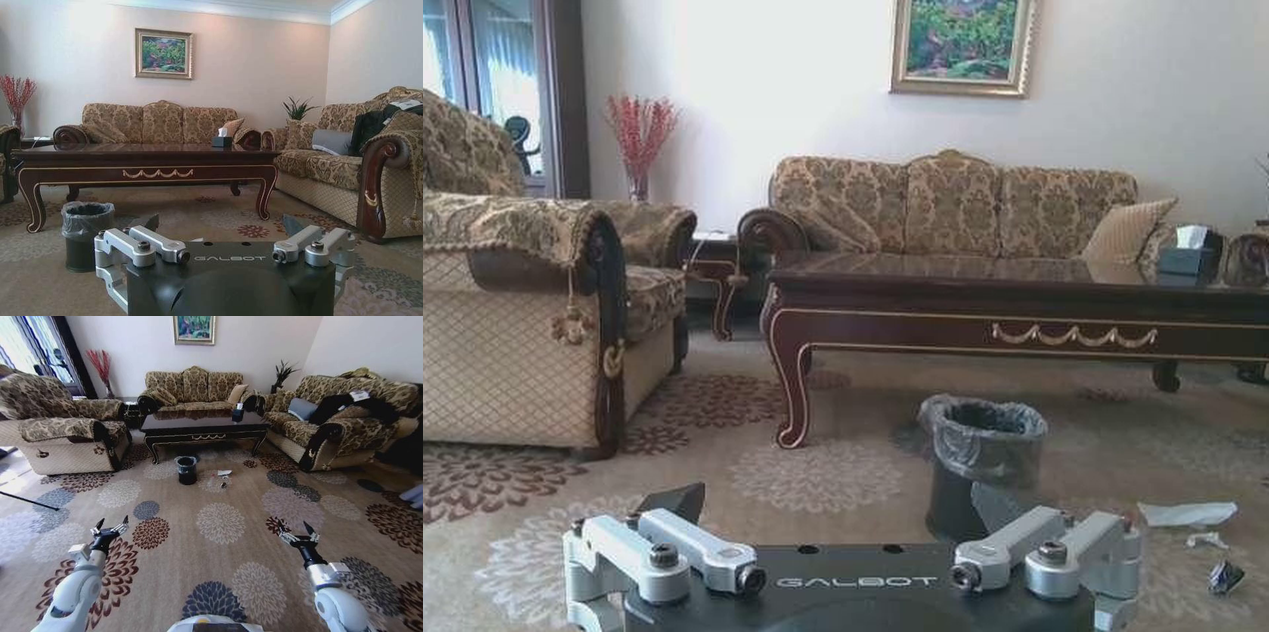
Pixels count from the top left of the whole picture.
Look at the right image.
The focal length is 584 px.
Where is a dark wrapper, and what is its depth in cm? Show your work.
Location: (1223, 577)
Edges: (1209, 592), (1235, 566)
Size in pixels = √((1235 - 1209)² + (592 - 566)²) = 37 px
Physical size ≈ 6.7 cm
Depth = focal length · physical size / size in pixels = 584 · 6.7 / 37 = 105.8 cm
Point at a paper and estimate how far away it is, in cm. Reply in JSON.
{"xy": [1185, 514], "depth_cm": 129.9}
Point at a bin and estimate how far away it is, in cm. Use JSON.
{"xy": [982, 464], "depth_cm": 112.6}
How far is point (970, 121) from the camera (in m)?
3.406
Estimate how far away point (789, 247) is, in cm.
268.8
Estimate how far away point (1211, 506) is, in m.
1.286
